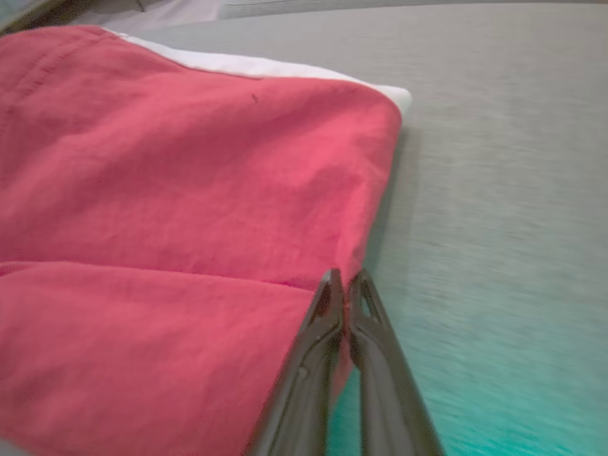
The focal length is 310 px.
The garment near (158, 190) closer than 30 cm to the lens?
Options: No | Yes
Yes
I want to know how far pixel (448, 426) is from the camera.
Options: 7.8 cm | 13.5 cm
7.8 cm
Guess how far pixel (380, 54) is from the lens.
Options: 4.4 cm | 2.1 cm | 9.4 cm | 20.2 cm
20.2 cm
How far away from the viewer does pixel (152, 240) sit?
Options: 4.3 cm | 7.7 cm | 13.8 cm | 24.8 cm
13.8 cm
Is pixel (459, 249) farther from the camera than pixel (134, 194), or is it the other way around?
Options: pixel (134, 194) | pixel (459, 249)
pixel (134, 194)
